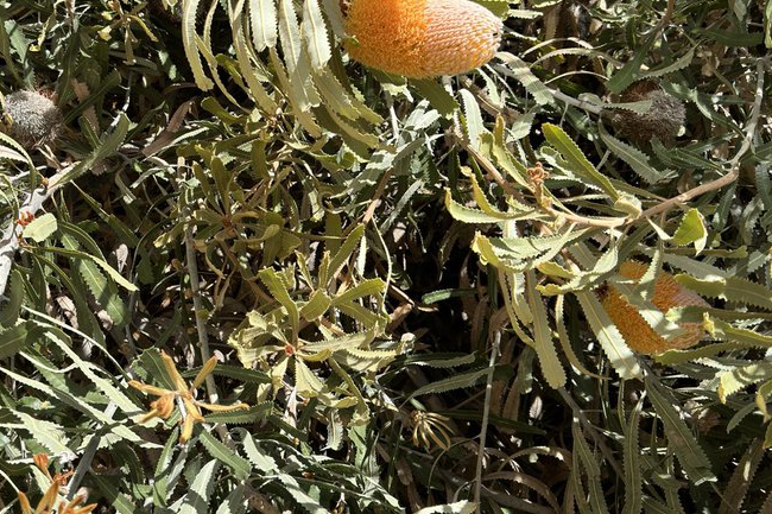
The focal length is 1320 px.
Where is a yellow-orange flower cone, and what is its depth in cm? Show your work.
Position in the image: (418, 27)
Opposite edges: (347, 13), (499, 43)
Size in pixels = √((499 - 347)² + (43 - 13)²) = 155 px
Physical size ≈ 9.6 cm
Depth = focal length × physical size / size in pixels = 1320 × 9.6 / 155 = 81.8 cm
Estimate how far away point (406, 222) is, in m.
1.142
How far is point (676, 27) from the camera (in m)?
1.109
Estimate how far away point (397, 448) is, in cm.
107.5
